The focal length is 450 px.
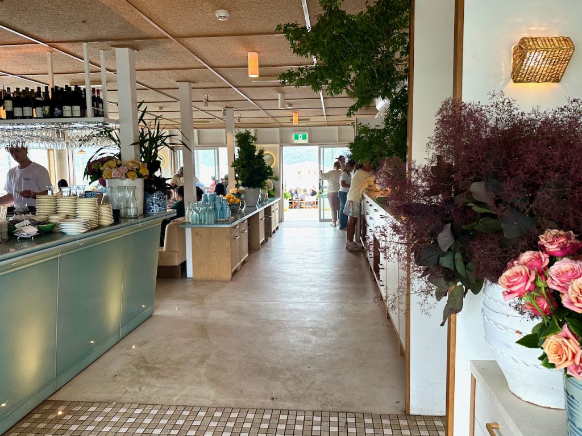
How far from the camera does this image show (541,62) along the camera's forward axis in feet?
5.00

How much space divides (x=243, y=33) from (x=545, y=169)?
153 inches

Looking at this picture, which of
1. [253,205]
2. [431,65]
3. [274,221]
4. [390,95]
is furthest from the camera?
[274,221]

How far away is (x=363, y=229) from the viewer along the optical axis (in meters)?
8.01

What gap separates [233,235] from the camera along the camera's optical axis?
20.8ft

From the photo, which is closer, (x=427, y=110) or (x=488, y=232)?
(x=488, y=232)

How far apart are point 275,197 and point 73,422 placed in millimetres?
10048

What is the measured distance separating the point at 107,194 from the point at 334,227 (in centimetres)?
791

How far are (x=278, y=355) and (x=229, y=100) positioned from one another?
604 cm

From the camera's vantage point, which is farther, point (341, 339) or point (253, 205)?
point (253, 205)

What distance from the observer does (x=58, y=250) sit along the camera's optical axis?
9.75ft

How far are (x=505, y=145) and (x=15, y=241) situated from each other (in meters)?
2.90

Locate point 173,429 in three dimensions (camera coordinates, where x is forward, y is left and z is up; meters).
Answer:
(2.64, 0.69, -1.25)

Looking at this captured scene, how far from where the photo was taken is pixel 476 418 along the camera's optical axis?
62.3 inches

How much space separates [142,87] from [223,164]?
7.10 m

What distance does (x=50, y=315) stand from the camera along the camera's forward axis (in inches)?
116

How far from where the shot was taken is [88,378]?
10.8 feet

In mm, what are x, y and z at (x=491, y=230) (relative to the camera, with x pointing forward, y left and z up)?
(1185, -531, -32)

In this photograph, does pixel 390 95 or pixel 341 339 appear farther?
pixel 341 339

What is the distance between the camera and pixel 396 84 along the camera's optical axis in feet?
10.5

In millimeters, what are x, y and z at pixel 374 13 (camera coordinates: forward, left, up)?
(2963, -556, 1359)

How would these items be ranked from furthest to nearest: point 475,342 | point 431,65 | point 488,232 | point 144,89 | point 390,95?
point 144,89 → point 390,95 → point 431,65 → point 475,342 → point 488,232

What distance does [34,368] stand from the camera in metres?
2.81
